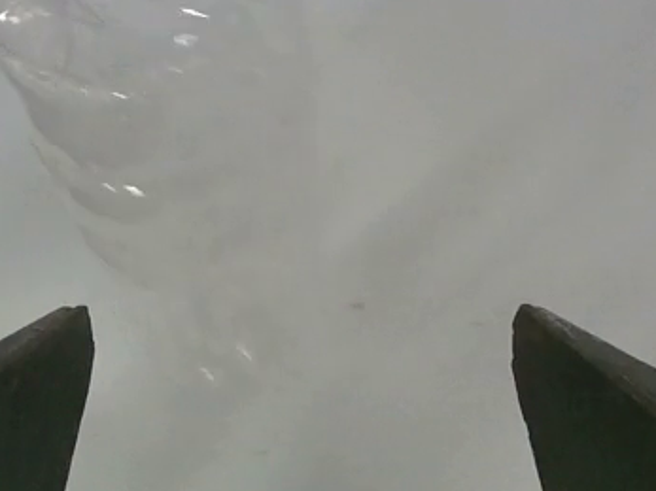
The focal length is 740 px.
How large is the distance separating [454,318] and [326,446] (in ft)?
0.296

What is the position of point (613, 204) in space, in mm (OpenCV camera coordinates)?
(156, -22, 407)

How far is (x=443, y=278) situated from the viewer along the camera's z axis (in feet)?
1.227

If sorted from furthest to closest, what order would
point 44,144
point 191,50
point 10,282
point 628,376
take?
point 191,50, point 44,144, point 10,282, point 628,376

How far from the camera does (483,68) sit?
0.460 metres

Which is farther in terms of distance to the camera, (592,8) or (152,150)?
(592,8)

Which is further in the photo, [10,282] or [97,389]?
[10,282]

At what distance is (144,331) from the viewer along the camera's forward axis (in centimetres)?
34.7

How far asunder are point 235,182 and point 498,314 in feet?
0.505

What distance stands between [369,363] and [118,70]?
23.6cm

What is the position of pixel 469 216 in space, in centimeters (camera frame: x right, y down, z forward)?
(7.5, -1.6, 39.6)

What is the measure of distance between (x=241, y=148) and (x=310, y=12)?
0.124 m

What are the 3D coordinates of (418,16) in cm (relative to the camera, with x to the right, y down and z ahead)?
(5.9, -15.0, 48.4)

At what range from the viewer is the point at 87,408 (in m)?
0.325

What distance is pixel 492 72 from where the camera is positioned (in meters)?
0.458

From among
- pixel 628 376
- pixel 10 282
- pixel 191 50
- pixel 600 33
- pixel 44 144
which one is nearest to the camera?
pixel 628 376

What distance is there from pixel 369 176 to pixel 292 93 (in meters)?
0.076

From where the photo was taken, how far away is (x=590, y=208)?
1.328 ft

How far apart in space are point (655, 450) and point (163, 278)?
0.980 feet

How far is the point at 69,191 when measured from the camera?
0.389m

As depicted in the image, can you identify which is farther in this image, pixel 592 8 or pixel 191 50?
pixel 592 8

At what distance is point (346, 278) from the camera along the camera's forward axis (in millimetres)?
371

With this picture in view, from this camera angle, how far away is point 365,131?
426 mm
